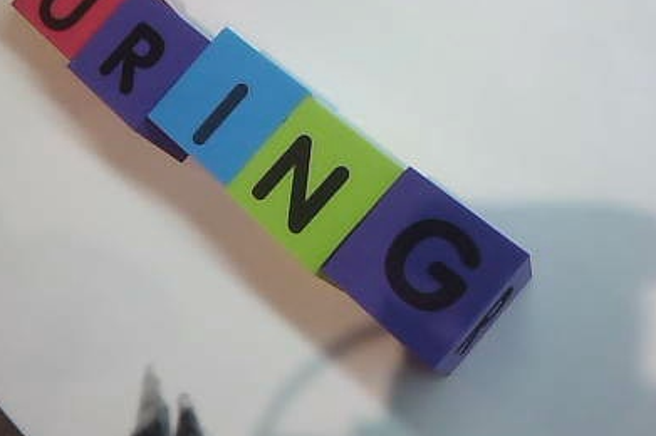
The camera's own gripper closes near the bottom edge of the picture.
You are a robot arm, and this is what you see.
Question: fingertips to the blue block at pixel (234, 98), forward component along the approach axis only? Roughly is fine. Don't use digits.
Answer: twenty-one centimetres

Question: How far does the purple block at pixel (423, 262) sit from the gripper fingertips? Roughly is fine. Don't use digits.
Answer: eighteen centimetres

Question: am I lined up on the blue block at pixel (234, 98) to within 5 centimetres
Answer: no

